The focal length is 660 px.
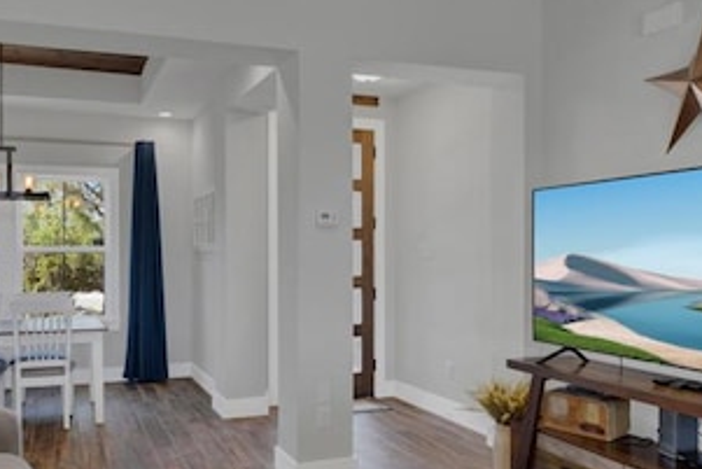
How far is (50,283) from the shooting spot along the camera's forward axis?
619 centimetres

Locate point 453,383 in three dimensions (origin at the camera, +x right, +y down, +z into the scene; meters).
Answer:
(0.75, 1.14, 5.01)

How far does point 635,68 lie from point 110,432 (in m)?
4.02

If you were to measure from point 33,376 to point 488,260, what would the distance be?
3420 mm

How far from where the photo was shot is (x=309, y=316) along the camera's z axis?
3527 mm

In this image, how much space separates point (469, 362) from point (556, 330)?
1475mm

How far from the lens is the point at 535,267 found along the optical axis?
359 cm

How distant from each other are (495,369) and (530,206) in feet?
3.58

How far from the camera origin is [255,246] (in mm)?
5185

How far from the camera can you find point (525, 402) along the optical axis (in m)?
3.65

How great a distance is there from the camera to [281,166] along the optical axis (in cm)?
377

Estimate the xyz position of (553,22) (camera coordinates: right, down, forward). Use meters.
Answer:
(1.18, -1.25, 4.10)

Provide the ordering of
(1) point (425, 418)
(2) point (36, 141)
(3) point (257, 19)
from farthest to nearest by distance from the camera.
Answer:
(2) point (36, 141) → (1) point (425, 418) → (3) point (257, 19)

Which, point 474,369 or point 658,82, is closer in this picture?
point 658,82

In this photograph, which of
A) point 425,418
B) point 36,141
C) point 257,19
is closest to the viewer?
point 257,19

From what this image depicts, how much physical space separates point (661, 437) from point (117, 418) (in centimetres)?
372

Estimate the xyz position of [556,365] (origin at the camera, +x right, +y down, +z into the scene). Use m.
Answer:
(1.01, 0.66, 3.39)

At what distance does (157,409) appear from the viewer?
5180 mm

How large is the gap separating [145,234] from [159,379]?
1.42 m

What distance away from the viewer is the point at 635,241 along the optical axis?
3.06m

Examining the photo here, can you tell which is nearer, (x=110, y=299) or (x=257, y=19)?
(x=257, y=19)

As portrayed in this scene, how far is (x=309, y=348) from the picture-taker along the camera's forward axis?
3.52 metres

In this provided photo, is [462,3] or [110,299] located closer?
[462,3]
